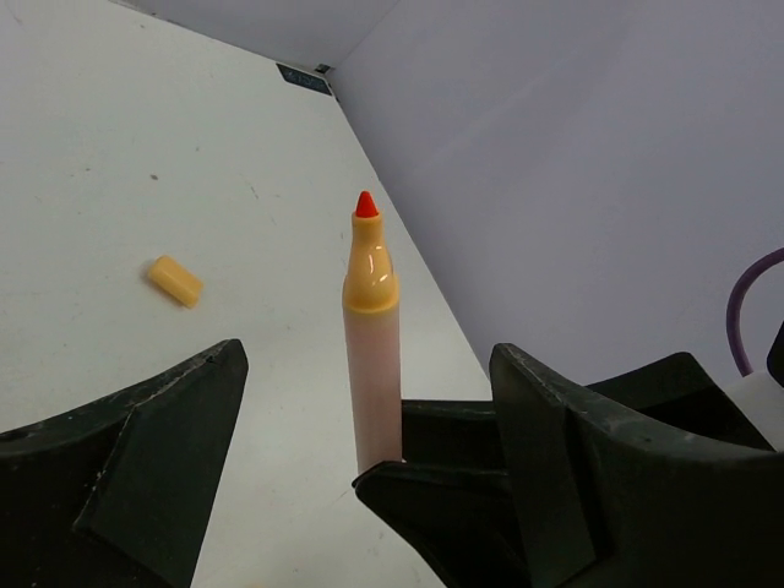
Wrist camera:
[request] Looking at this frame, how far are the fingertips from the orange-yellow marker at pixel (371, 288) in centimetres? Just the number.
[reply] 4.2
